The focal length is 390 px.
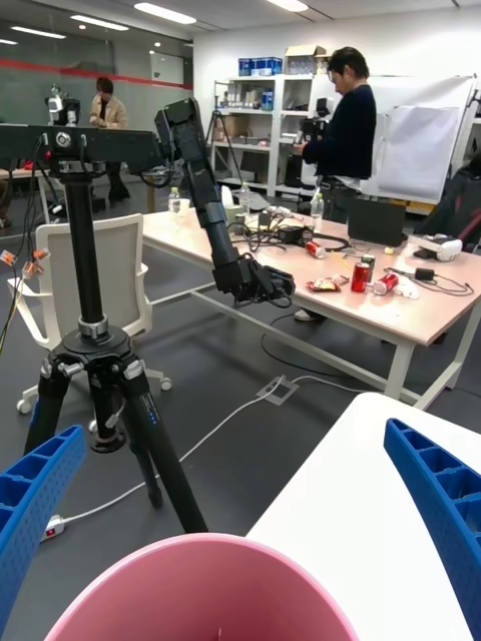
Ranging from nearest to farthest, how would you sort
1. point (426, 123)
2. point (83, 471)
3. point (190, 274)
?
point (83, 471) → point (190, 274) → point (426, 123)

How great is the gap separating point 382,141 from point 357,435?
18.256 feet

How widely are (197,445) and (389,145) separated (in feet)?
16.467

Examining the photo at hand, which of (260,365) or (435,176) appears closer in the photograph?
(260,365)

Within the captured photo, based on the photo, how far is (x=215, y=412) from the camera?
6.221ft

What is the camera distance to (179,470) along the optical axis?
674 millimetres

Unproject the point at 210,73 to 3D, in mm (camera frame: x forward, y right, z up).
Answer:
(6718, -482, 4287)

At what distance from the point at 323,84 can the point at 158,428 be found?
6.150 metres

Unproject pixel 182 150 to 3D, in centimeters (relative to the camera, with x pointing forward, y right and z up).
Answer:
(52.6, -7.5, 23.1)

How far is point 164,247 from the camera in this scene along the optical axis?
192.2 cm

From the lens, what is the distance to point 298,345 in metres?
2.156

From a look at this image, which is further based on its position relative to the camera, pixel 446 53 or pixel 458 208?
pixel 446 53

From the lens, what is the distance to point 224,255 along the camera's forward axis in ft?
1.789

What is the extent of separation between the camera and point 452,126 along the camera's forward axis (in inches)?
185.58

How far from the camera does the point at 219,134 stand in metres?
6.840

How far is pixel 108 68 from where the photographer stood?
242.24 inches

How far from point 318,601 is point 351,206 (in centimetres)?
200.1

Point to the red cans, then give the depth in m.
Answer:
(360, 276), 1.393 m
